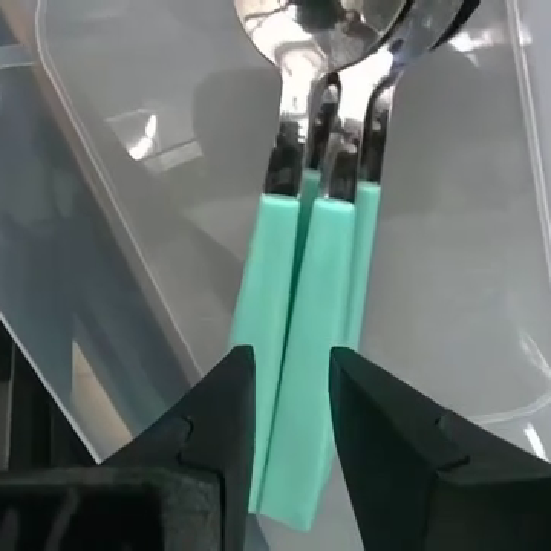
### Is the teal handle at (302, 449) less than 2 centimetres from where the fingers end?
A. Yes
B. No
B

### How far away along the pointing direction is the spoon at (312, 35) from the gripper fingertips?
1.7 centimetres

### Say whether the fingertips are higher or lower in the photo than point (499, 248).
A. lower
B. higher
A

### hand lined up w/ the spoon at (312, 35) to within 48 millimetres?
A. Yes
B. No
B

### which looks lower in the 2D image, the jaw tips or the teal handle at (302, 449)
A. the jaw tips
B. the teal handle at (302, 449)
B

